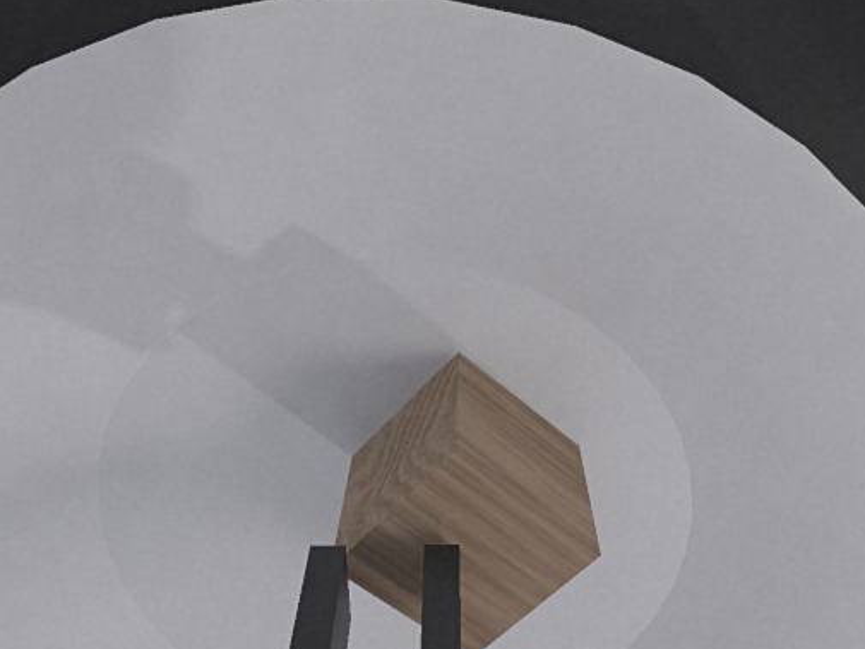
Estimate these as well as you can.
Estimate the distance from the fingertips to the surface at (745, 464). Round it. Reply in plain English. The separation between the fingertips and the surface at (745, 464) measures 3 in.
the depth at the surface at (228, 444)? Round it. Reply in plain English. The surface at (228, 444) appears at a camera distance of 7 in.
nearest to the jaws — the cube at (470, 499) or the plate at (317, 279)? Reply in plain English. Between the cube at (470, 499) and the plate at (317, 279), the closer to the fingers is the cube.
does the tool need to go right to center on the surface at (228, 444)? no
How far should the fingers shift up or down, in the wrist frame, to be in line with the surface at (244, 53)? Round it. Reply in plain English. In the gripper frame, the vertical correction needed to align with the surface at (244, 53) is 3 in up.
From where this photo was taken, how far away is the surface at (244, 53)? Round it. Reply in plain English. The surface at (244, 53) appears at a camera distance of 5 in.
